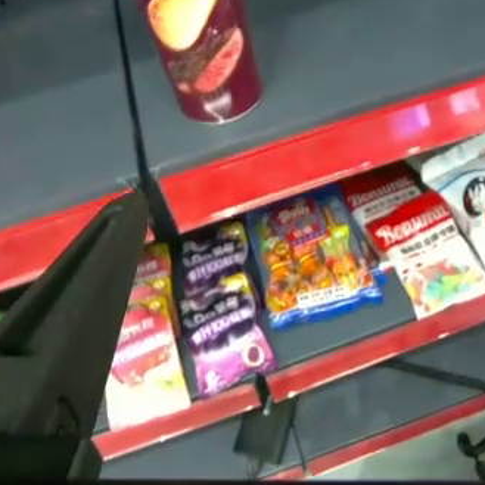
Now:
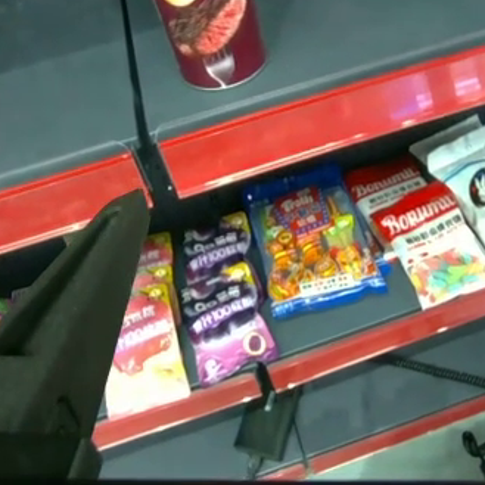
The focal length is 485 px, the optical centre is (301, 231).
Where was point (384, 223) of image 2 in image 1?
[379, 233]
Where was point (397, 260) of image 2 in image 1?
[392, 270]
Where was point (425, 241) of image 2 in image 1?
[419, 251]
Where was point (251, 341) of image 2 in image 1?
[250, 352]
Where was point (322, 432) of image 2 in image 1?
[319, 436]
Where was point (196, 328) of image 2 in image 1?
[196, 339]
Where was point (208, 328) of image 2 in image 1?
[207, 339]
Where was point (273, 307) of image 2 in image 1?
[271, 318]
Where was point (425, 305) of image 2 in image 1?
[420, 315]
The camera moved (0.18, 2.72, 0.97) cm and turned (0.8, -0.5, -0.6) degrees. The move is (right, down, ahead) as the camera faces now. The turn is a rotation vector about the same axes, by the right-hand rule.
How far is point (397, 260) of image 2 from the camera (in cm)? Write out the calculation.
Match in image 1: (392, 270)
Lens distortion: small
Corrected for the turn = (392, 270) rotated by (-0.8, 0.5, 0.6) degrees = (396, 278)
Disparity in y = 278 - 260 = 18 px
Pixels from centre = 278 - 231 = 47 px
Depth = (focal length * move down - pixels from centre * move ahead) / disparity = (485 * 2.72 - 47 * 0.97) / 18 = (1319.2 - 45.59) / 18 = 1273.61 / 18 = 70.8 cm
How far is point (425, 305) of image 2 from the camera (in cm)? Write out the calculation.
Match in image 1: (420, 315)
Lens distortion: small
Corrected for the turn = (420, 315) rotated by (-0.8, 0.5, 0.6) degrees = (424, 323)
Disparity in y = 323 - 305 = 18 px
Pixels from centre = 323 - 231 = 92 px
Depth = (focal length * move down - pixels from centre * move ahead) / disparity = (485 * 2.72 - 92 * 0.97) / 18 = (1319.2 - 89.24) / 18 = 1229.96 / 18 = 68.3 cm
